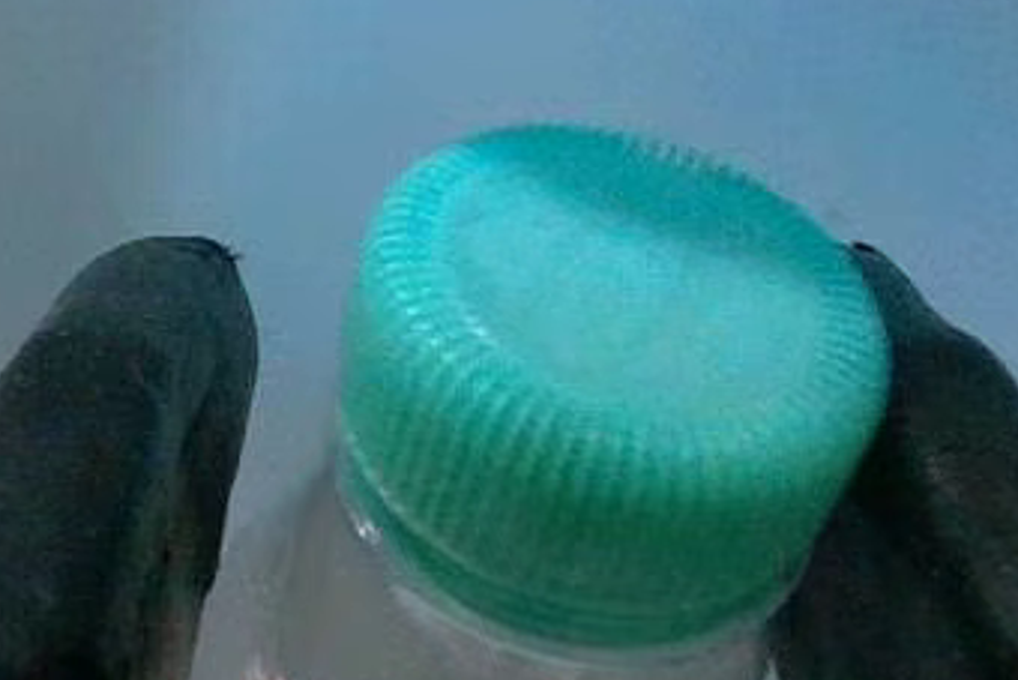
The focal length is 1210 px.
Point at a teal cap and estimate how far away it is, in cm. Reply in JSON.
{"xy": [618, 357], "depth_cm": 6.9}
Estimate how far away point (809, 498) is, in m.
0.068
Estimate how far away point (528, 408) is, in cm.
6.7
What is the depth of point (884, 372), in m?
0.072
